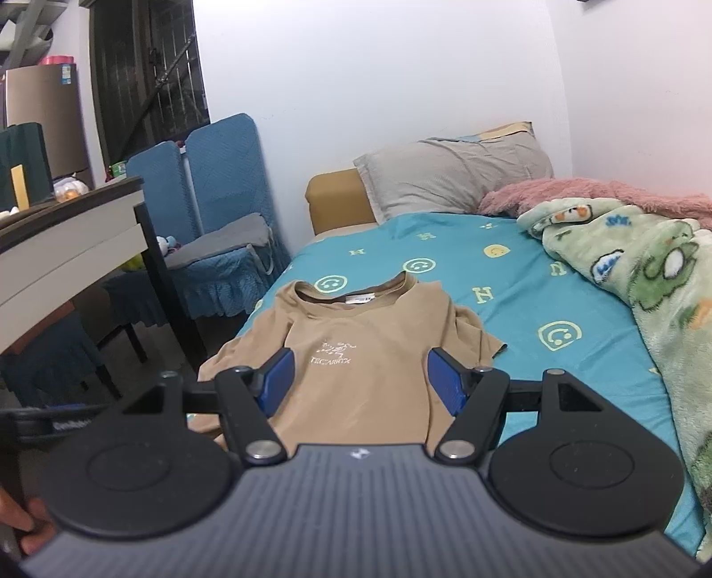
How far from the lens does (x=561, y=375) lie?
0.08 metres

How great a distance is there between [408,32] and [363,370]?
1.23 m

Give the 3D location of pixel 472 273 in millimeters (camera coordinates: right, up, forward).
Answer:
(226, 5, 650)

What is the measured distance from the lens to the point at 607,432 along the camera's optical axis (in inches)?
2.01

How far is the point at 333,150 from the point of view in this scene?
124.0 cm

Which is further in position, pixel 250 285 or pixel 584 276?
pixel 250 285

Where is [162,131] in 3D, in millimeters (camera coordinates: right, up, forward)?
(-1030, 744, 1365)

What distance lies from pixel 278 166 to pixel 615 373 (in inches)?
52.11

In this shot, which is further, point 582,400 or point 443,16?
point 443,16

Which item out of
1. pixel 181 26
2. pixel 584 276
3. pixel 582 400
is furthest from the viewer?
pixel 181 26

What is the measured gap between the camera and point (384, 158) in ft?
3.55

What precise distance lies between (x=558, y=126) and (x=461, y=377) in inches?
54.94

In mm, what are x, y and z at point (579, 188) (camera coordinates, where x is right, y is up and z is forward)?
(541, 217, 672)

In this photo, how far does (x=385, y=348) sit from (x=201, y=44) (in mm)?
1521

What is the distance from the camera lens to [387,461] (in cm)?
5.3

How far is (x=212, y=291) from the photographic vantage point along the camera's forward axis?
108.1 centimetres

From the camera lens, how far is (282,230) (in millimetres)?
1410

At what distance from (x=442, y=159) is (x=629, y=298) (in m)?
0.76

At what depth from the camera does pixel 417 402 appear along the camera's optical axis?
34.8 centimetres

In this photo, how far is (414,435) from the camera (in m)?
0.30

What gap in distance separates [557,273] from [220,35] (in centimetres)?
154.4

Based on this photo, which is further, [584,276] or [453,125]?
[453,125]

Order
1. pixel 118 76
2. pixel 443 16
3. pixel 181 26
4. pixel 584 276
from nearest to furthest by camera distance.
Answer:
pixel 584 276 < pixel 443 16 < pixel 181 26 < pixel 118 76
